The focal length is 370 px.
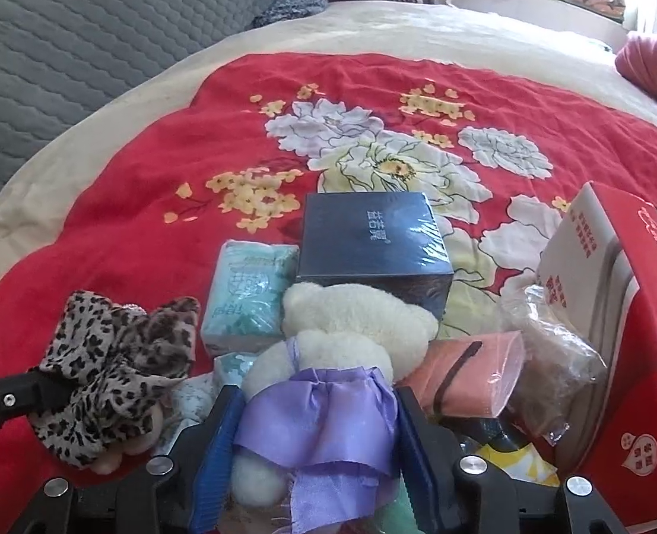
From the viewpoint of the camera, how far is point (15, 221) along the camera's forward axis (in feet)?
1.079

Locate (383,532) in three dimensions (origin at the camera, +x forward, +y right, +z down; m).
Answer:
(0.109, 0.021, 0.098)

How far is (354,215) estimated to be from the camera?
200mm

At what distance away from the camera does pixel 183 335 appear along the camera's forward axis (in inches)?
5.04

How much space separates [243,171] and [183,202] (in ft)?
0.221

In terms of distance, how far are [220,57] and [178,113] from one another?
36.8 cm

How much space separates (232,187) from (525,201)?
0.856 ft

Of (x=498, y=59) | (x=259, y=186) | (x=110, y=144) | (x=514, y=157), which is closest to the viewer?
(x=259, y=186)

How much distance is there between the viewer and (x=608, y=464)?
10.2 cm

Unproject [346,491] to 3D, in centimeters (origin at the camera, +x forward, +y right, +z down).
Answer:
(8.1, 0.5, 5.7)

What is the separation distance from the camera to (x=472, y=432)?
5.62 inches

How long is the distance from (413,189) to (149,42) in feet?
2.576

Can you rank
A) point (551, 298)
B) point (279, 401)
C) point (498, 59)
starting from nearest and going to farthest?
point (279, 401) < point (551, 298) < point (498, 59)

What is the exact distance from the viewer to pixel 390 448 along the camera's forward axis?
0.294 feet

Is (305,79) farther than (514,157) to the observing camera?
Yes

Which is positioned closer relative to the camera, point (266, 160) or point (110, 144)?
point (266, 160)

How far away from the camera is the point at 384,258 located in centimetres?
17.3

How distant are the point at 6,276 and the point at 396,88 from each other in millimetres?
524

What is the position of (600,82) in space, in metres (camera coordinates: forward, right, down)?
(0.647, 0.681, -0.485)

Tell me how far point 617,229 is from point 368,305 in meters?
0.134

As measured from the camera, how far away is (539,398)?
0.427 feet

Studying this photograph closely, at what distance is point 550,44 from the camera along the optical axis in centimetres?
90.9

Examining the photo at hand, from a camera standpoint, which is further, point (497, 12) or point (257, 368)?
point (497, 12)
